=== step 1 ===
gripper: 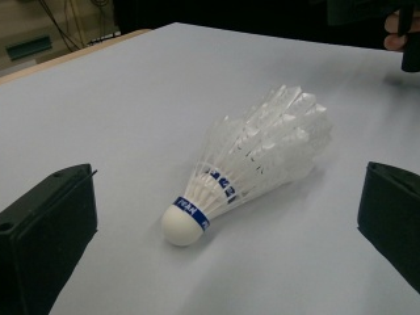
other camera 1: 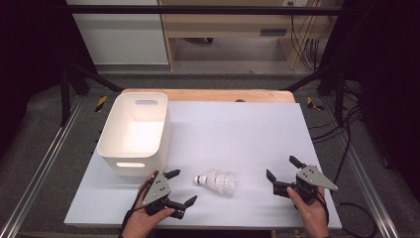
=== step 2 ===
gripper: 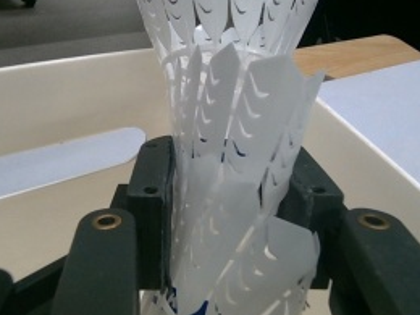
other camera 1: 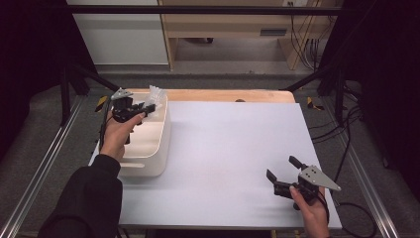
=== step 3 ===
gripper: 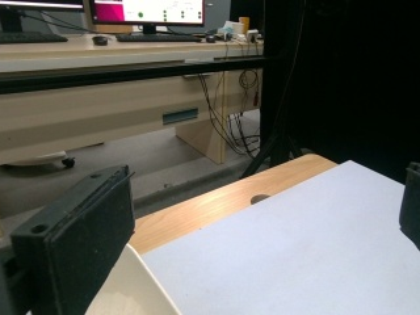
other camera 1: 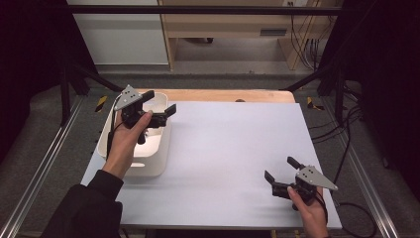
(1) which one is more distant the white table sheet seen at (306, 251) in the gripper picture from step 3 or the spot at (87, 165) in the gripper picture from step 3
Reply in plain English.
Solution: Of the white table sheet seen at (306, 251) in the gripper picture from step 3 and the spot at (87, 165) in the gripper picture from step 3, the more remote from the camera is the spot at (87, 165) in the gripper picture from step 3.
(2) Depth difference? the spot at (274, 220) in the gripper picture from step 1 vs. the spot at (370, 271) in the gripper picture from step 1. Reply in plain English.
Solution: The difference in camera distance, the spot at (274, 220) in the gripper picture from step 1 minus the spot at (370, 271) in the gripper picture from step 1, is 0.029 meters.
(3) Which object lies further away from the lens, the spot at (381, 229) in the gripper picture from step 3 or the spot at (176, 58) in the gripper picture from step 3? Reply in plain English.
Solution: For the spot at (381, 229) in the gripper picture from step 3 versus the spot at (176, 58) in the gripper picture from step 3, the deeper object is the spot at (176, 58) in the gripper picture from step 3.
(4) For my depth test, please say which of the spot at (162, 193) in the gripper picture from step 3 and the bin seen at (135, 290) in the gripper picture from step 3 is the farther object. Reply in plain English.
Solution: Between the spot at (162, 193) in the gripper picture from step 3 and the bin seen at (135, 290) in the gripper picture from step 3, the greater distance from the camera belongs to the spot at (162, 193) in the gripper picture from step 3.
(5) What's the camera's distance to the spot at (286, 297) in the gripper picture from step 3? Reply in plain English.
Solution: The distance between the lens and the spot at (286, 297) in the gripper picture from step 3 is 0.326 meters.
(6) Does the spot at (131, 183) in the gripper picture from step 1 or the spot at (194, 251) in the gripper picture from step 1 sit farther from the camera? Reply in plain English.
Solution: Of the spot at (131, 183) in the gripper picture from step 1 and the spot at (194, 251) in the gripper picture from step 1, the more remote from the camera is the spot at (131, 183) in the gripper picture from step 1.
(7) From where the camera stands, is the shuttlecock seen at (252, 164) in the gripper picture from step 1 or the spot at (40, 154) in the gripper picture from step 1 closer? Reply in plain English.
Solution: Between the spot at (40, 154) in the gripper picture from step 1 and the shuttlecock seen at (252, 164) in the gripper picture from step 1, the nearer to the camera turns out to be the shuttlecock seen at (252, 164) in the gripper picture from step 1.
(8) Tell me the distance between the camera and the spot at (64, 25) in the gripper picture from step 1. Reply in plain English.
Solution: The distance from the camera to the spot at (64, 25) in the gripper picture from step 1 is 1.406 meters.
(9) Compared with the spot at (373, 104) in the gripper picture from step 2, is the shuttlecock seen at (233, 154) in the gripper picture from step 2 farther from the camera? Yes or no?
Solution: No.
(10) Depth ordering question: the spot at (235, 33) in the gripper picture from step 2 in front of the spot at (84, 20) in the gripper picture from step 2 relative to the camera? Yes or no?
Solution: Yes.
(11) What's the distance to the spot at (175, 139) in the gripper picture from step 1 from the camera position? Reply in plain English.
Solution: The camera's distance to the spot at (175, 139) in the gripper picture from step 1 comes out to 0.268 meters.
